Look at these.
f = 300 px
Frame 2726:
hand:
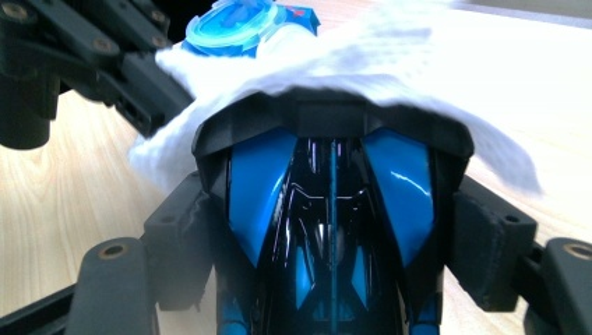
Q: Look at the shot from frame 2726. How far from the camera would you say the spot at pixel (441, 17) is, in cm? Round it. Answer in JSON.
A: {"estimate_cm": 40}
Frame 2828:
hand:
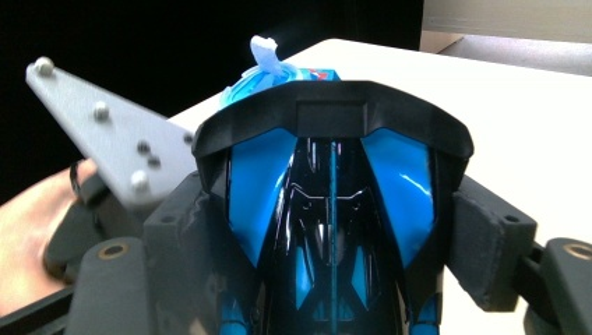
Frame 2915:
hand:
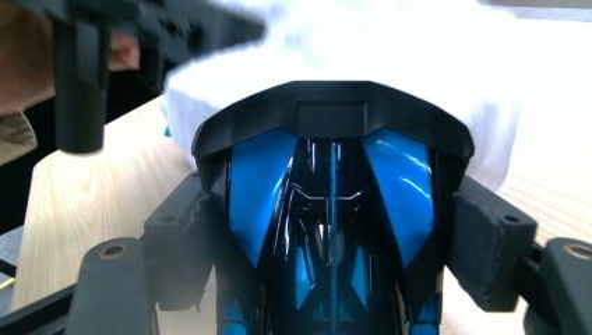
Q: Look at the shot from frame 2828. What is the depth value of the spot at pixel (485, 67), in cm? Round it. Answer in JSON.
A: {"estimate_cm": 40}
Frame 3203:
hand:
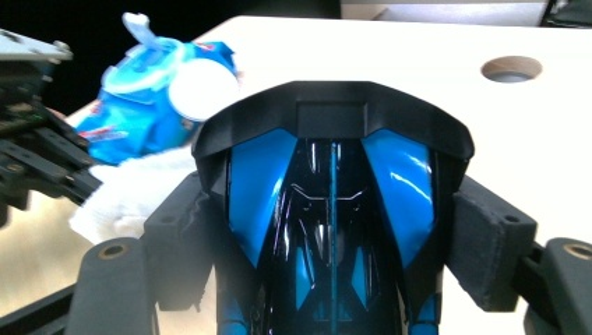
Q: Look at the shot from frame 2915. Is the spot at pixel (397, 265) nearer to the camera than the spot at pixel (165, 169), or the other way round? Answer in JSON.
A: {"estimate": "spot at pixel (397, 265)"}
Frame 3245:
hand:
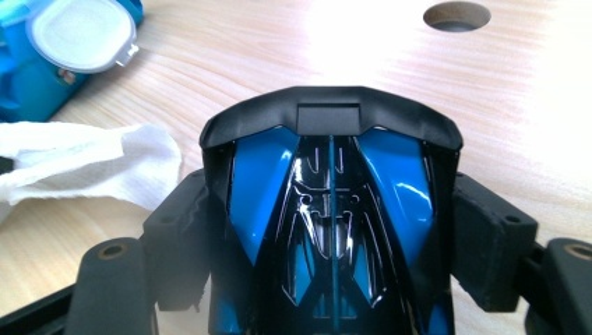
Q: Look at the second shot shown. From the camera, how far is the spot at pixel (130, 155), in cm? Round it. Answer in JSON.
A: {"estimate_cm": 11}
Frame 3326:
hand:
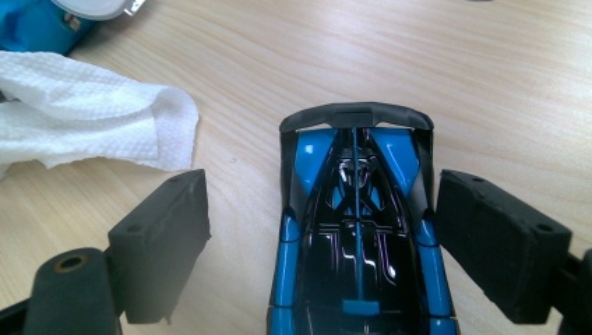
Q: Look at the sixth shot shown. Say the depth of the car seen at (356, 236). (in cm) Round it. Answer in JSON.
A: {"estimate_cm": 10}
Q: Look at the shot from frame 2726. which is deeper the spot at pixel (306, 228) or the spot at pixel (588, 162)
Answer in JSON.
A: {"estimate": "spot at pixel (588, 162)"}
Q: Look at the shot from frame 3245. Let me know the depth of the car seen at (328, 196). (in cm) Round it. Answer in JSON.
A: {"estimate_cm": 7}
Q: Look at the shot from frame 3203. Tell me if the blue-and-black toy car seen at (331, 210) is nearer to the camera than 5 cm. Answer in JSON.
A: {"estimate": false}
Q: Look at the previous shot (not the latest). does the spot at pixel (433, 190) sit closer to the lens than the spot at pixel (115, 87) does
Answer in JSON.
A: {"estimate": true}
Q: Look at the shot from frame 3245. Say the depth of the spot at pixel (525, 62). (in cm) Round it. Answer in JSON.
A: {"estimate_cm": 20}
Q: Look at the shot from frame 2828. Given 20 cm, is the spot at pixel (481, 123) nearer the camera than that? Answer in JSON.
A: {"estimate": false}
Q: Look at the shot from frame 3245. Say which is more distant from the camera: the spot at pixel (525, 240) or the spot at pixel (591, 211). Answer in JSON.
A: {"estimate": "spot at pixel (591, 211)"}
